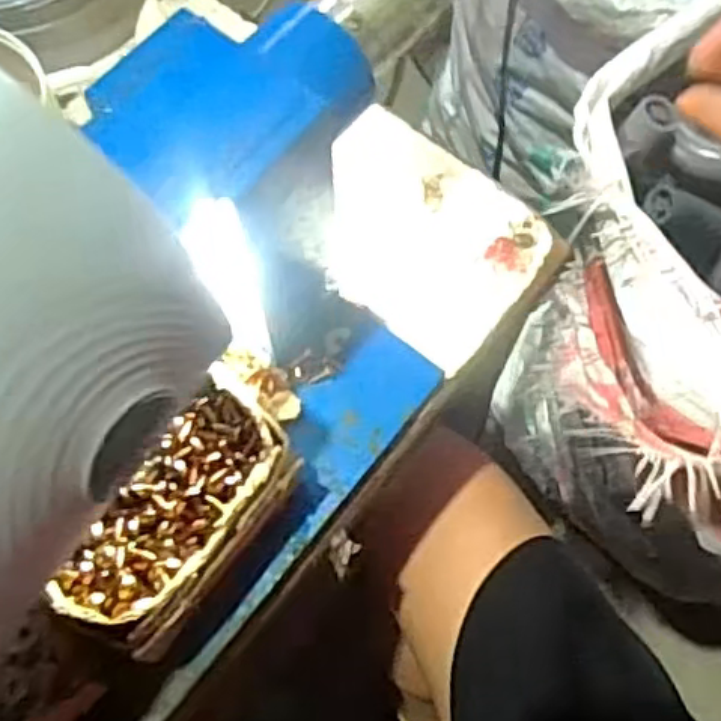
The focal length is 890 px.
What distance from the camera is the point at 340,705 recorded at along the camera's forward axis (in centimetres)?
107.9

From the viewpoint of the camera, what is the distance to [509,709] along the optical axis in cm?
52.7

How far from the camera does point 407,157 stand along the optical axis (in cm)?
49.3

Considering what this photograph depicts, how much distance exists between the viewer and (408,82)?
132.8 centimetres

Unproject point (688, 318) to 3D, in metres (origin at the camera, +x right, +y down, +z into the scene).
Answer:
(0.180, -0.023, 0.484)

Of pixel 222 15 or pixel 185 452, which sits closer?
pixel 185 452

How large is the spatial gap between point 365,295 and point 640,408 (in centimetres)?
18.4

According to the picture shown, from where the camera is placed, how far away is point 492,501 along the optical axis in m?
0.603

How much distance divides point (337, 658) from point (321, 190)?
0.827 m

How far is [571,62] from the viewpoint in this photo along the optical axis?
2.709 ft

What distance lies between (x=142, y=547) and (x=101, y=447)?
124mm

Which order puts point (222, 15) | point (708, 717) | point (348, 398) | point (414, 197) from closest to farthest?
1. point (348, 398)
2. point (414, 197)
3. point (222, 15)
4. point (708, 717)

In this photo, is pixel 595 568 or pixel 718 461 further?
pixel 595 568

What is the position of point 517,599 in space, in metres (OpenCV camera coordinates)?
(0.094, 0.143, 0.547)

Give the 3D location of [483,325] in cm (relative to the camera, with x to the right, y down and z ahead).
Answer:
(6.4, -1.8, 46.1)

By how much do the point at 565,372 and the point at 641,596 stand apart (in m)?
0.649

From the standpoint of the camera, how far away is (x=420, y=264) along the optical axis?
0.476 meters

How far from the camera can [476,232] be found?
48.2 centimetres

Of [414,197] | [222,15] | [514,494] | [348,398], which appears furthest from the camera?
[514,494]

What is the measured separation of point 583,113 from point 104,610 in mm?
400

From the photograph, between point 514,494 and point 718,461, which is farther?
point 514,494

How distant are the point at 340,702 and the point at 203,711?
0.178m

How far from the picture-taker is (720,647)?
1.061 metres
